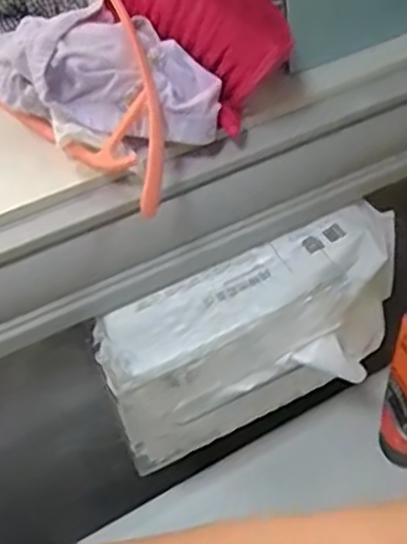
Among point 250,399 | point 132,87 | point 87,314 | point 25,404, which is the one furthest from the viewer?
point 25,404

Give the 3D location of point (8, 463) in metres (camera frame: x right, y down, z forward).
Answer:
(-0.157, 0.153, 0.603)

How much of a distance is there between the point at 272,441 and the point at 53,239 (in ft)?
1.02

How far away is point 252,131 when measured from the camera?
17.88 inches

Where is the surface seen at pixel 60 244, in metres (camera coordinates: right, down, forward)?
(-0.085, -0.017, 0.429)

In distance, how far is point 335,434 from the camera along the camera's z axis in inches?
24.70

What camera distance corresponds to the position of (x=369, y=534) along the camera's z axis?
305 mm

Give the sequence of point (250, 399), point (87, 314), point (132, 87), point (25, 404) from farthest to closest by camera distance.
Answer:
point (25, 404)
point (250, 399)
point (87, 314)
point (132, 87)

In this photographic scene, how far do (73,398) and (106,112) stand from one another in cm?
26.3

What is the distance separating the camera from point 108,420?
62.2 cm

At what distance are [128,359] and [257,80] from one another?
0.19 m

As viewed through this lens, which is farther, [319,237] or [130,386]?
[319,237]

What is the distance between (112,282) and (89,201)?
5.8 cm

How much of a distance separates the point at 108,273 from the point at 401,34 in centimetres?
26.1

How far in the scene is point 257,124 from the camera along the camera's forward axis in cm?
45.6

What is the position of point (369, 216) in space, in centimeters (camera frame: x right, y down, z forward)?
(12.1, -4.0, 51.5)

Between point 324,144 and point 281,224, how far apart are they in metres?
0.06

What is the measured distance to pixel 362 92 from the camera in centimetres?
46.5

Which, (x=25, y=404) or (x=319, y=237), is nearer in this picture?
(x=319, y=237)

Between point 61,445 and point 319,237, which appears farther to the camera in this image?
point 61,445

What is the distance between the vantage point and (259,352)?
1.570 ft

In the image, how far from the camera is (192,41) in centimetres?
42.8

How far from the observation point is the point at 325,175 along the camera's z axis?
0.48 m
